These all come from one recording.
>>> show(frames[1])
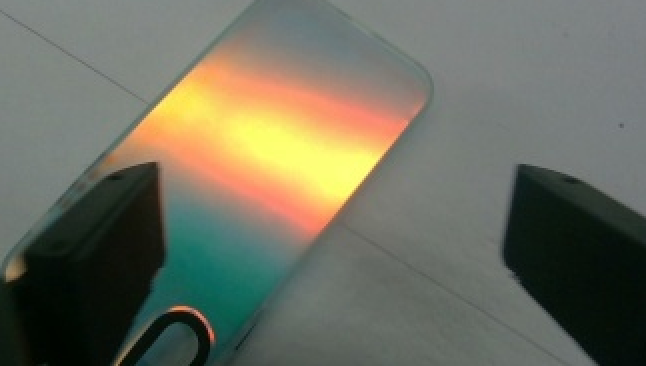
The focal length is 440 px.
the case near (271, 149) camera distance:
15.4 cm
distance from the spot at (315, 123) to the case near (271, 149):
1.9 cm
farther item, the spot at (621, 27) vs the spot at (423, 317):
the spot at (621, 27)
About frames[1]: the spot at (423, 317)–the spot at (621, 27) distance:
13.4 cm
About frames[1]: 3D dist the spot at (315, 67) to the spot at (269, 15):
2.9 cm
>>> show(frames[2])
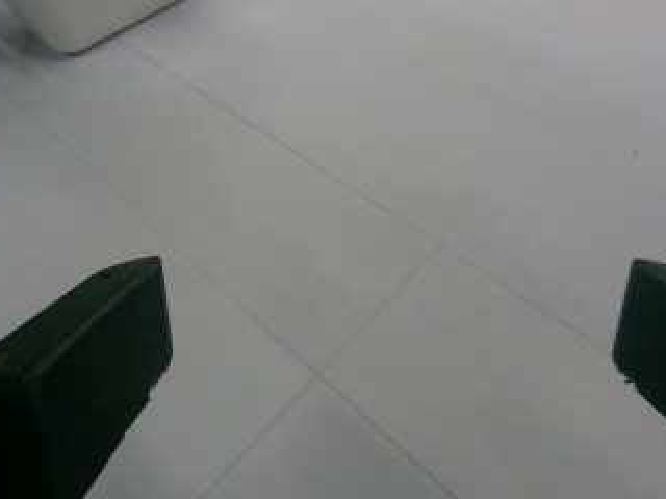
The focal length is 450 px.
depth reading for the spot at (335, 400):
19.9 cm
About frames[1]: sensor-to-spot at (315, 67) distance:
16.2 cm
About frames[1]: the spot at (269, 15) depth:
16.6 cm
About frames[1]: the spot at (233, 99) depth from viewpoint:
15.7 cm
